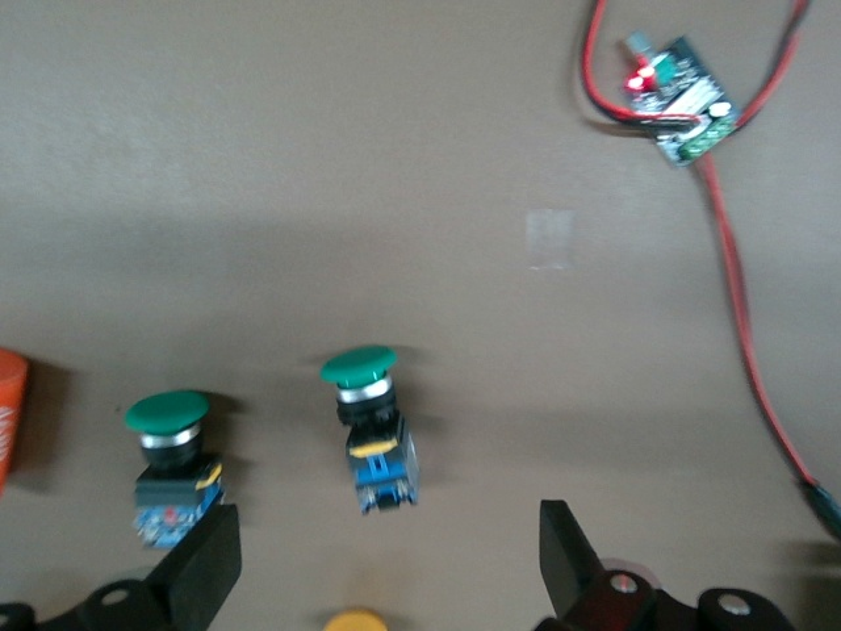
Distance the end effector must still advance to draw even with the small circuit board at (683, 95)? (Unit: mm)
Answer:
About 86 millimetres
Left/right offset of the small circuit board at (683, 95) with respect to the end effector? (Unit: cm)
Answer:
Right by 13.1 centimetres
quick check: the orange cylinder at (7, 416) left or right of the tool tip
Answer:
Left
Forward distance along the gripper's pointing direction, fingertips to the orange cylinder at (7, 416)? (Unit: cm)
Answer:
About 9.5 centimetres
